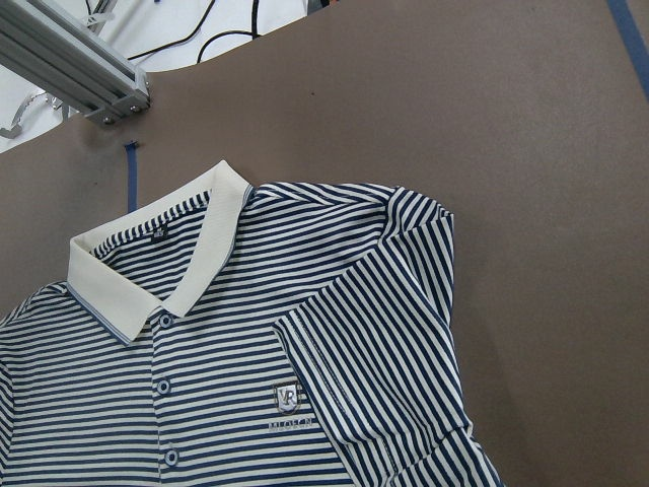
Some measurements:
What distance is the spot at pixel <593, 339> from the camera at? Report lengths in inches.
roughly 10.3 in
Assess if the spot at pixel <106, 24> is at a larger distance from the camera than the spot at pixel <336, 31>.
yes
Guess how far the spot at pixel <81, 39> is from the lens. Report lengths in inches.
roughly 14.7 in
Checking: how far is the spot at pixel <593, 339> from the spot at pixel <129, 246>? Report lengths in inches.
roughly 13.7 in
Check whether the spot at pixel <129, 246> lies at a greater depth than the spot at pixel <584, 111>.
yes
What distance is the spot at pixel <571, 378> from the camera at? Report lengths in inches.
roughly 10.2 in
Let me check the distance from the spot at pixel <336, 31> to the spot at pixel <571, 378>. Report lengths in inches.
roughly 12.1 in
